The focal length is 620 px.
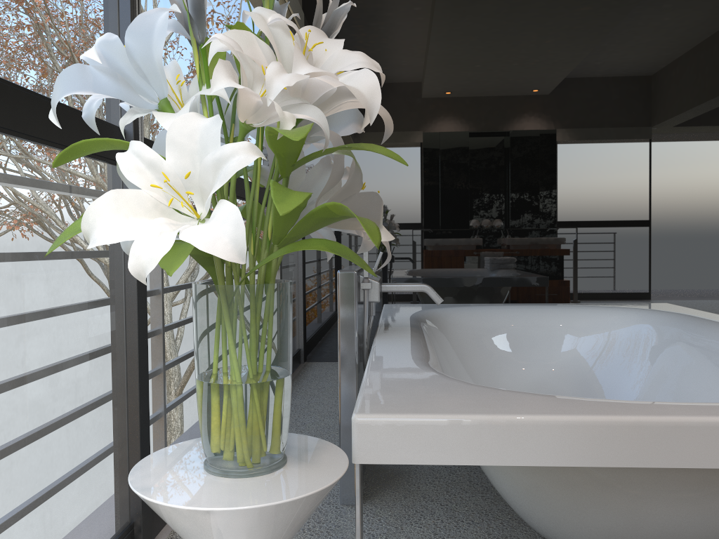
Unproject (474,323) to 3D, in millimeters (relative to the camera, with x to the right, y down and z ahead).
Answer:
(506, 264, 2744)

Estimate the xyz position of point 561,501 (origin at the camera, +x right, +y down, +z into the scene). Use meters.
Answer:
(0.43, 0.51, 1.34)

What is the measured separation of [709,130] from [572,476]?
350cm

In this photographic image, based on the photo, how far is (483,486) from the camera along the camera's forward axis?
79.7 inches

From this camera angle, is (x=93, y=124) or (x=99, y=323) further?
(x=99, y=323)

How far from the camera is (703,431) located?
101 centimetres

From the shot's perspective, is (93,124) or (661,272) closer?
(93,124)

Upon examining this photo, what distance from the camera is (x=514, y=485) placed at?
1431 millimetres

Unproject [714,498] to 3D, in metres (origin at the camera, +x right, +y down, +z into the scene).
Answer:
(0.70, 0.47, 1.24)

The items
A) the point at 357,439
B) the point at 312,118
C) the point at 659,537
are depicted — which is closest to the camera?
the point at 312,118

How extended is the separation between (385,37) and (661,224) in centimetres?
218

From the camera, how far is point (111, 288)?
10.7 ft

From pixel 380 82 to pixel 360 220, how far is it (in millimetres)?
3557

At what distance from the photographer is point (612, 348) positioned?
8.64 ft

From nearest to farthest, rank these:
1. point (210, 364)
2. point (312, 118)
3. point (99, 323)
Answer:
1. point (312, 118)
2. point (210, 364)
3. point (99, 323)

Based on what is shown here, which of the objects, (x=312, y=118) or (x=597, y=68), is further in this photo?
(x=597, y=68)

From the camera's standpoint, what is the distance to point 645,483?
4.07 feet

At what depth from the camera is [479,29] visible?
4.07 metres

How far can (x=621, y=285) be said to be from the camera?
13.3 feet

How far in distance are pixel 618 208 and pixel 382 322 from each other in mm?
2449

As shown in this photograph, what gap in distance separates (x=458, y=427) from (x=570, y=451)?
0.61 feet

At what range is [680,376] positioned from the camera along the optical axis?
7.35 feet

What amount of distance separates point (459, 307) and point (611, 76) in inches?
86.5
